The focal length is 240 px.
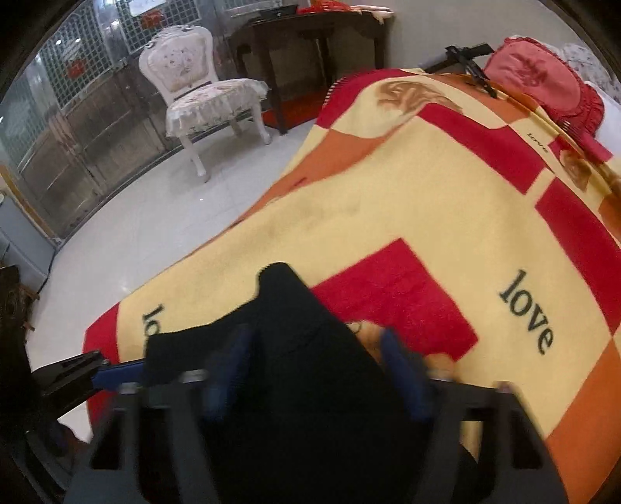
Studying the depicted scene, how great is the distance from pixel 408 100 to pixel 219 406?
45.4 cm

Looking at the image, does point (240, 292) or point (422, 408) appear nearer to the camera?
point (422, 408)

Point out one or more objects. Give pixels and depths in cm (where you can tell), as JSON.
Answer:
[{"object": "dark wooden console table", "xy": [314, 35]}, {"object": "pale glossy tiled floor", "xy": [128, 236], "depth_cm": 114.4}, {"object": "ornate white floral-cushioned chair", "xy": [202, 89], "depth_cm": 97.8}, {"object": "gridded glass wall", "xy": [78, 78]}]

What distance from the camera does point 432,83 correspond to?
0.368 meters

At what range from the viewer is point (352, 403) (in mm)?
95

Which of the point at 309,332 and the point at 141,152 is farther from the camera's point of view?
the point at 141,152

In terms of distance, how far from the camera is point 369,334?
121mm

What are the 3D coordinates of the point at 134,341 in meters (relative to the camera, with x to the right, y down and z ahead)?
(-0.147, 0.063, 0.147)

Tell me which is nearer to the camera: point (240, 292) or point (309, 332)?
point (309, 332)

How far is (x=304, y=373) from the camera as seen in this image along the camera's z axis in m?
0.109

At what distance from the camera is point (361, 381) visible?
10.1 cm

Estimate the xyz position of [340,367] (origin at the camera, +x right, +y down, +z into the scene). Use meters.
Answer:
(0.013, 0.049, 0.108)

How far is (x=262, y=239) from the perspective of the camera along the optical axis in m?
0.177

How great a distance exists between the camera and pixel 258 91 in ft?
3.426

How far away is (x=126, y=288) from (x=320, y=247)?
1267 mm

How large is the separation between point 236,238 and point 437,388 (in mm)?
166

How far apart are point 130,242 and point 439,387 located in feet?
5.141

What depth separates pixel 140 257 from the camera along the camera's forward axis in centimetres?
103.3
